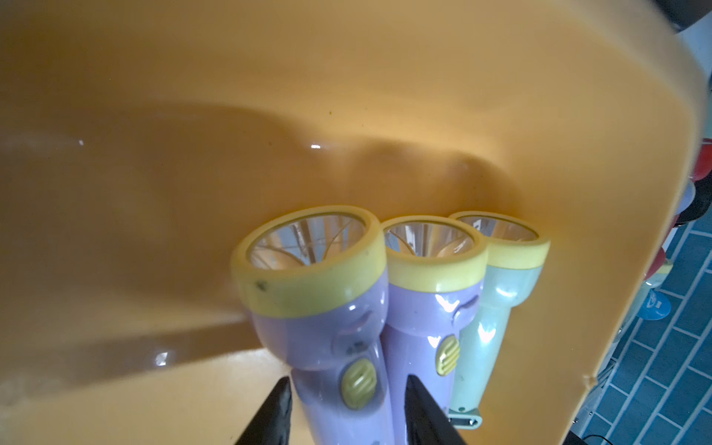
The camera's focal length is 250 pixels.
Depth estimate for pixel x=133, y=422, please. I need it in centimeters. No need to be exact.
9 centimeters.
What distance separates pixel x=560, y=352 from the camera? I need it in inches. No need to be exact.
5 inches.
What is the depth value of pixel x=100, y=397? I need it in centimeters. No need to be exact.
8 centimeters.
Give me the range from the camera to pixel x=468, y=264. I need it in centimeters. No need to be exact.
9 centimeters.
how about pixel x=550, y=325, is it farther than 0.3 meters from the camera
No.
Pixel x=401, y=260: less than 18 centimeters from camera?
Yes.
